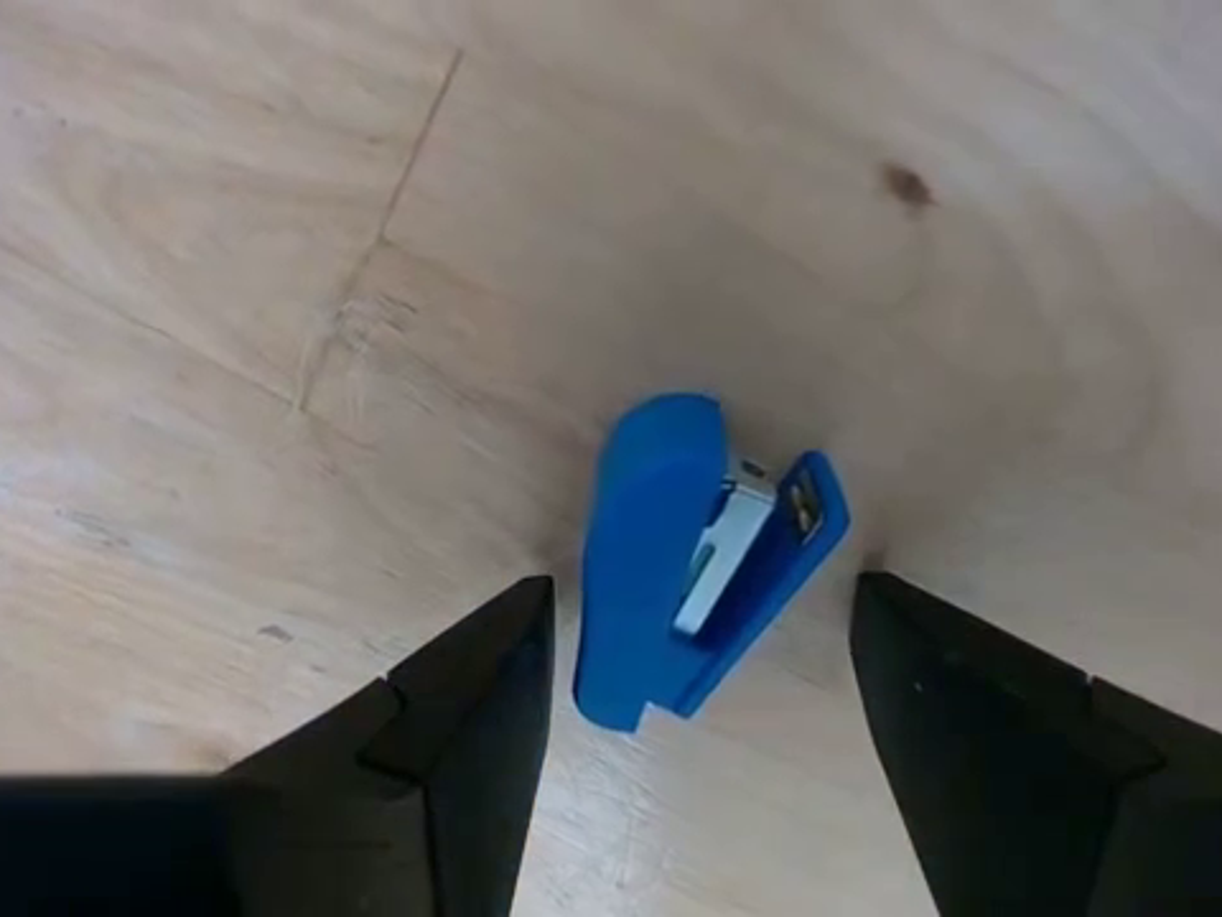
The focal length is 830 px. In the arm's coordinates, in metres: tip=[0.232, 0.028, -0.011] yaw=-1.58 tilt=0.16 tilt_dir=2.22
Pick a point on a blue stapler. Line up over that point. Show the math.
Blue stapler: at (711, 536)
Where the gripper would land: (702, 604)
Offset right in the picture ≈ 0.001 m
Offset up in the picture ≈ 0.018 m
Picture right, in the arm's axes = (cos(yaw), sin(yaw)) = (cos(-1.58), sin(-1.58)) = (-0.009, -1.000)
Picture up, in the arm's axes = (-sin(yaw), cos(yaw)) = (1.000, -0.009)
Move = offset right · picture right + offset up · picture up = 0.001 · (-0.009, -1.000) + 0.018 · (1.000, -0.009) = (0.018, -0.001) m
New position = tip + move = (0.232, 0.028) + (0.018, -0.001) = (0.250, 0.027) m
Distance to move = √(0.018² + (-0.001)²) = 0.018 m
Lined up before moving (within 0.02 m)? 0.018 < 0.02, so yes
